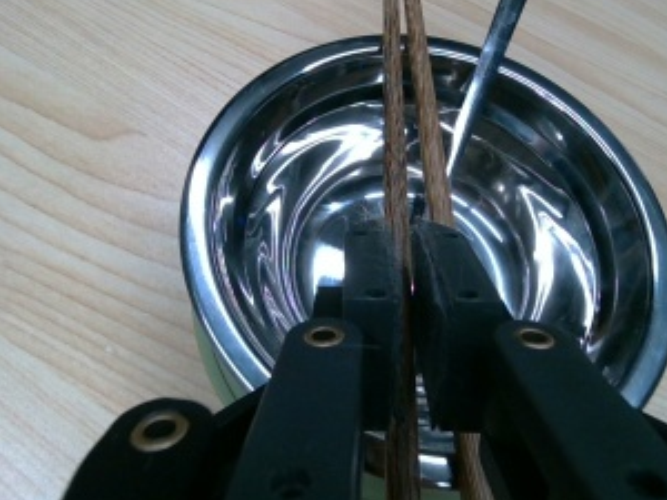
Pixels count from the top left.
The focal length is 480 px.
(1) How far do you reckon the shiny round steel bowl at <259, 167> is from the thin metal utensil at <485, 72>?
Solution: The Euclidean distance from the shiny round steel bowl at <259, 167> to the thin metal utensil at <485, 72> measures 8.2 cm.
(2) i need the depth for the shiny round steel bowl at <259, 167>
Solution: The shiny round steel bowl at <259, 167> is at a depth of 14.7 cm.
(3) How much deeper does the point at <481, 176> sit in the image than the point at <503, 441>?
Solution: Relative to the point at <503, 441>, the point at <481, 176> is further back by 10.2 cm.
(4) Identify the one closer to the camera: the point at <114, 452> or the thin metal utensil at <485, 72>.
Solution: Of the point at <114, 452> and the thin metal utensil at <485, 72>, the lower depth value goes to the point at <114, 452>.
